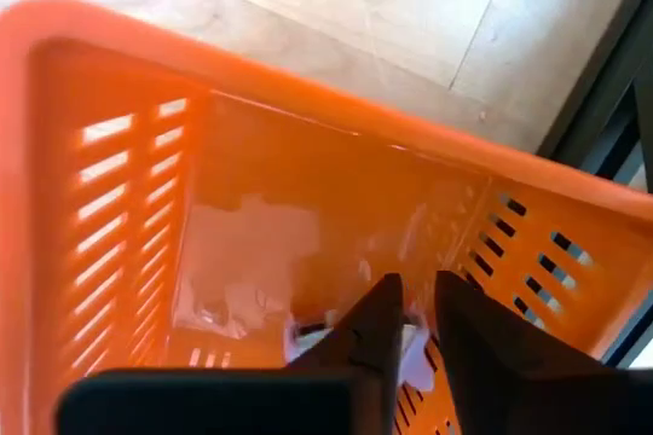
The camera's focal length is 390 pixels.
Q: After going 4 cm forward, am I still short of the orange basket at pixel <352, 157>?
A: No.
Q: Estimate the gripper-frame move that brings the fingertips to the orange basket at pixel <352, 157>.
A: 1.9 cm to the left / 3.1 cm up / 2.4 cm forward.
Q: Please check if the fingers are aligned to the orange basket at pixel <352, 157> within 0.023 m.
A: No.
